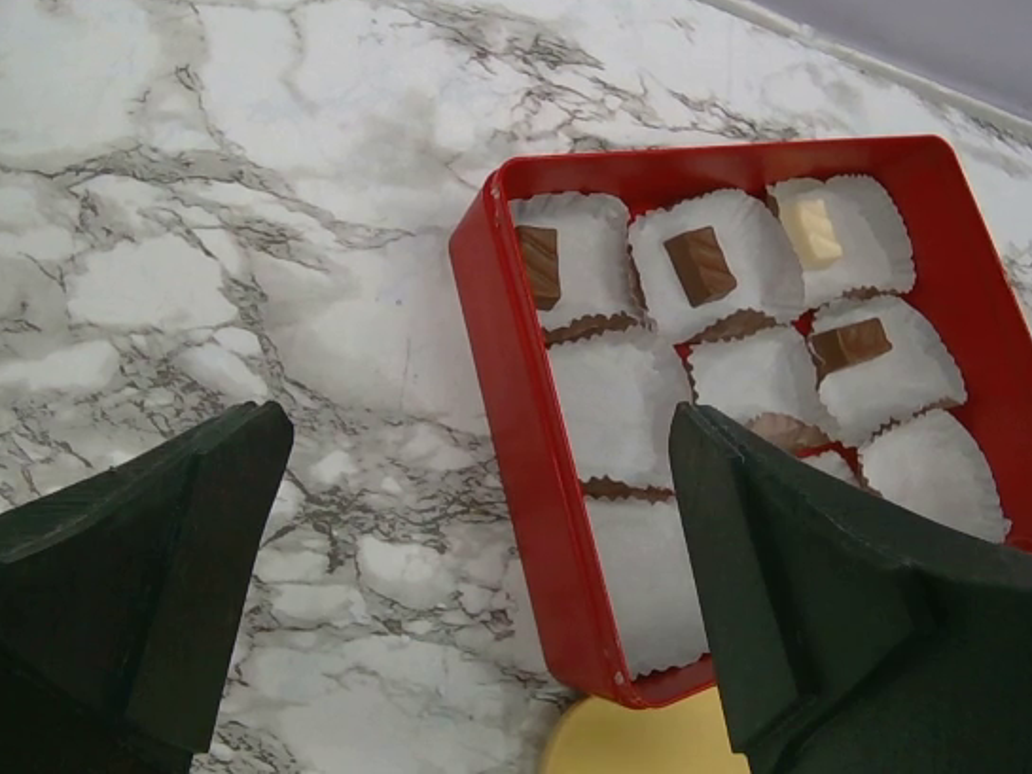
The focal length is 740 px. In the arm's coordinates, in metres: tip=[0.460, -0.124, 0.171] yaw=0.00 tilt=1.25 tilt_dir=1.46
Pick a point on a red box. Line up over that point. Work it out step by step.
Red box: pixel (1012, 413)
Where the gripper would land: (357, 510)
Gap right in the picture: about 0.301 m
Gap up in the picture: about 0.051 m
Picture right, in the arm's axes = (cos(yaw), sin(yaw)) = (cos(0.00), sin(0.00)) = (1.000, 0.000)
Picture up, in the arm's axes = (-sin(yaw), cos(yaw)) = (0.000, 1.000)
Move = gap right * picture right + gap up * picture up = 0.301 * (1.000, 0.000) + 0.051 * (0.000, 1.000) = (0.301, 0.051) m
New position = tip + move = (0.460, -0.124) + (0.301, 0.051) = (0.761, -0.073) m
Distance to move = sqrt(0.301^2 + 0.051^2) = 0.305 m
Lined up to begin with (within 0.02 m)? 0.305 >= 0.02, so no
